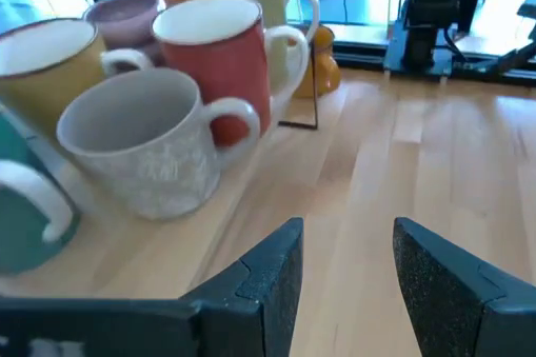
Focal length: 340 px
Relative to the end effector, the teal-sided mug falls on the left.
